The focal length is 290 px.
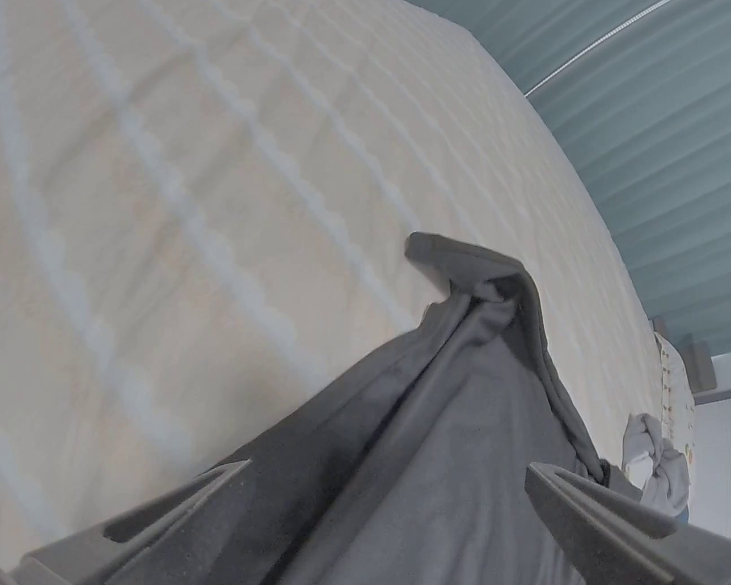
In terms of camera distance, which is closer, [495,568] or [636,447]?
[495,568]

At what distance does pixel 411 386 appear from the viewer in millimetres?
175

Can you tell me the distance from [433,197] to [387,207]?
0.215 ft

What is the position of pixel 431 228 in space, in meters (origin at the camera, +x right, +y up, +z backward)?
(0.057, 0.057, -0.254)

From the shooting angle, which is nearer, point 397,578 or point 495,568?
point 397,578

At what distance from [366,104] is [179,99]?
0.175 meters

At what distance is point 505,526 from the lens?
178 mm

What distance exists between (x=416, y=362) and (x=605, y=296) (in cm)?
62.4

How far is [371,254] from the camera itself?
0.208 metres

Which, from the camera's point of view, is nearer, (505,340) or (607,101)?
(505,340)

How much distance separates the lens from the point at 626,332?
580 millimetres

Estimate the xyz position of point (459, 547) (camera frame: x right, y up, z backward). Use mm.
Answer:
(64, -176, -152)

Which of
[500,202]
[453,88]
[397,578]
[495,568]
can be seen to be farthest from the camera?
[453,88]

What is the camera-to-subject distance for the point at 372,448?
14.7 centimetres

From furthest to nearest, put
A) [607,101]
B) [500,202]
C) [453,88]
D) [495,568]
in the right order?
[607,101] → [453,88] → [500,202] → [495,568]

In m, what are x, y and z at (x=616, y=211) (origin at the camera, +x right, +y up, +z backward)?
(1.149, 0.414, -1.076)

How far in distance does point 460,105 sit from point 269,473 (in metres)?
0.533

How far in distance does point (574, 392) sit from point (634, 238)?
132.7 centimetres

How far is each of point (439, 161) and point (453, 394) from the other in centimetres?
24.7

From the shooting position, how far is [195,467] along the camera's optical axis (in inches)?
4.26

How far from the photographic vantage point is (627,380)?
478 millimetres

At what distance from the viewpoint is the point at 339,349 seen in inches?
6.62

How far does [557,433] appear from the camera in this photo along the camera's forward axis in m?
0.253
